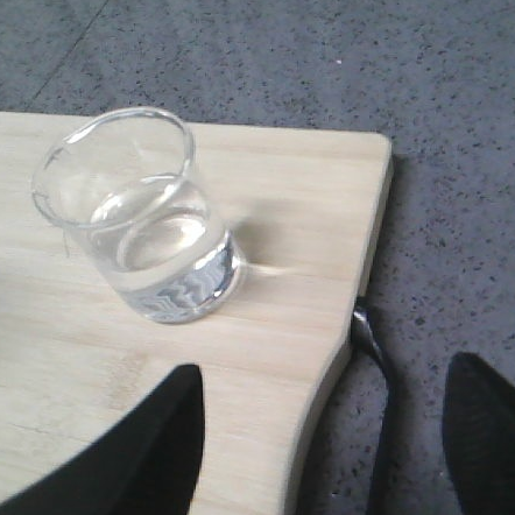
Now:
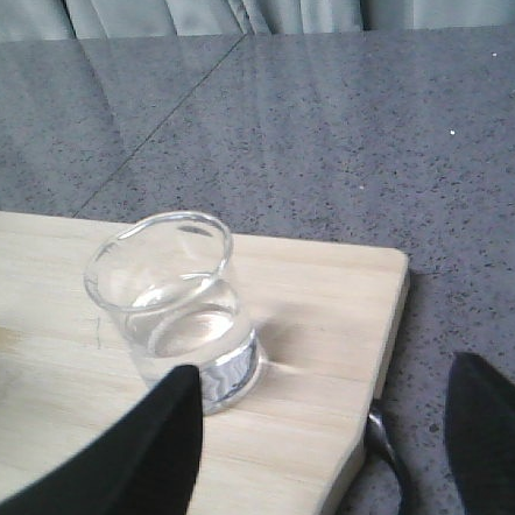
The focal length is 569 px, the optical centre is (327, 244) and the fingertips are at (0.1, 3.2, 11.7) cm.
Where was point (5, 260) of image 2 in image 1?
out of view
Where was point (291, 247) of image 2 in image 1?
[265, 136]
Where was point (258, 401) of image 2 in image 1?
[238, 305]
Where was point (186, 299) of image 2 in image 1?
[150, 208]
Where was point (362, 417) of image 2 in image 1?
[347, 317]
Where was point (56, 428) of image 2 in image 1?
[33, 343]
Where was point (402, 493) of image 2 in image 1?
[389, 388]
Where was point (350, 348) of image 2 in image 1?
[332, 246]
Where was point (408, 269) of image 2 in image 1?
[391, 155]
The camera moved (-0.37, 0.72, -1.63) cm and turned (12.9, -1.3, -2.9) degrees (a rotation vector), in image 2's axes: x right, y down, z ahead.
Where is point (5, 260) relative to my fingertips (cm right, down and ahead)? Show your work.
Same point in image 1: out of view, so can't triangulate
Depth ~ 29.6 cm
Right of the camera ~ -16.6 cm
Down from the camera ~ 0.8 cm
From the fingertips = (right, down, depth) - fingertips = (-16.6, 0.8, 29.6) - (0.1, 3.2, 11.7) = (-16.7, -2.4, 17.9) cm
If I closed now, would that point be between the fingertips? no
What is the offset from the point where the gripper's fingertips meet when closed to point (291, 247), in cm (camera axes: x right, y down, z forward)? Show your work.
Same point in image 1: (265, 136)
Lens distortion: small
With the camera's turn undone = (265, 136) rotated by (-12.9, 1.3, 2.9) degrees = (281, 263)
Parallax in y = 263 - 247 = 16 px
Pixels from centre = 263 - 244 = 19 px
Depth = (focal length * move down - pixels from centre * move ahead) / parallax = (569 * 0.72 - 19 * (-1.63)) / 16 = (409.68 - (-30.97)) / 16 = 440.65 / 16 = 27.5 cm
Right of the camera = (x - centre x) * depth / focal length = (291 - 327) * 27.5 / 569 = -1.7 cm
Down from the camera = (y - centre y) * depth / focal length = (247 - 244) * 27.5 / 569 = 0.1 cm
From the fingertips = (right, down, depth) - fingertips = (-1.7, 0.1, 27.5) - (0.1, 3.2, 11.7) = (-1.8, -3.1, 15.8) cm
If I closed now, would that point be between the fingertips? no
